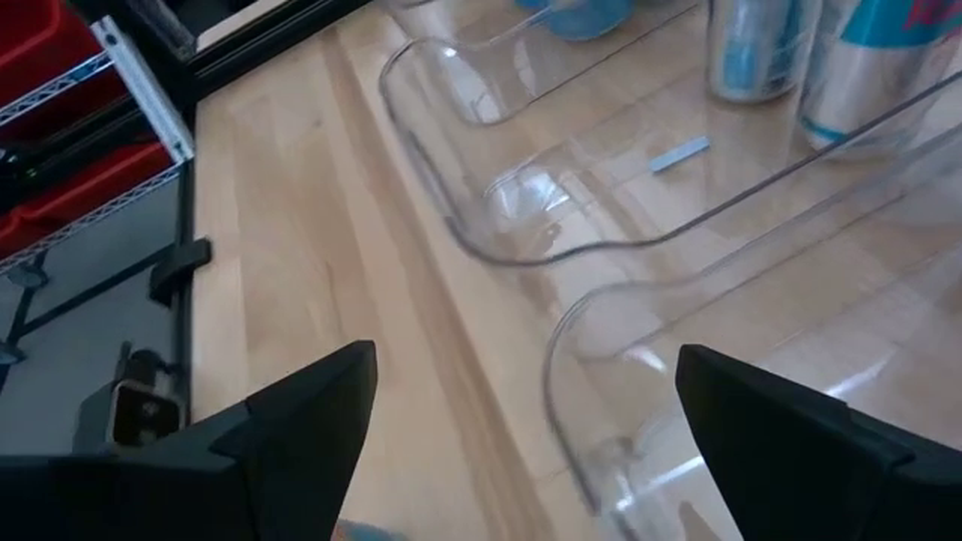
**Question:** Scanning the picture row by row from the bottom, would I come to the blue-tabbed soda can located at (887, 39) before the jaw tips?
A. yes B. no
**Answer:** B.

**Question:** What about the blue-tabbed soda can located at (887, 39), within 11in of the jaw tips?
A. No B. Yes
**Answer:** B.

